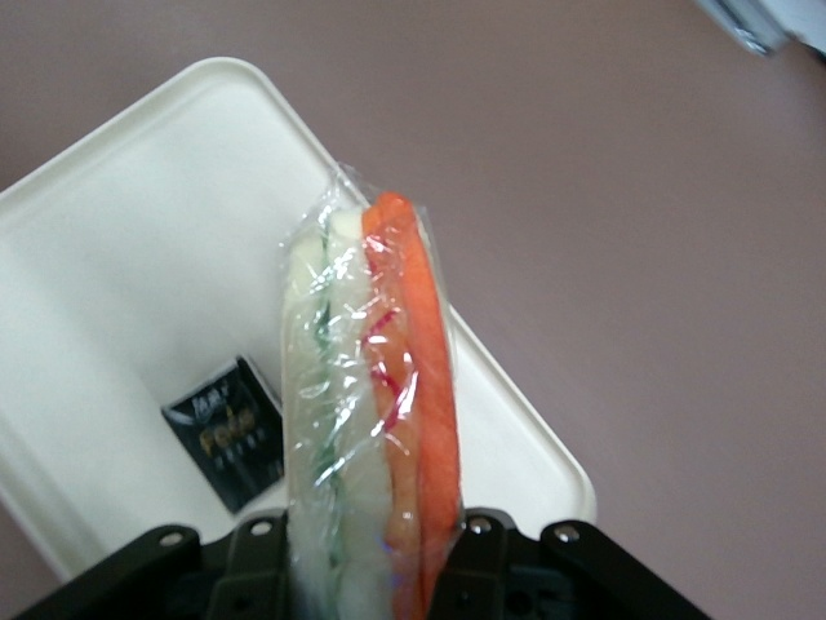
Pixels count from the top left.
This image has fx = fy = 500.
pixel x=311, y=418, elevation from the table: 17.5 cm
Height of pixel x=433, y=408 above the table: 17.7 cm
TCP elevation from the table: 15.6 cm
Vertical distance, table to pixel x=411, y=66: 0.0 cm
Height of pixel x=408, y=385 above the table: 17.6 cm
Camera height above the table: 31.6 cm
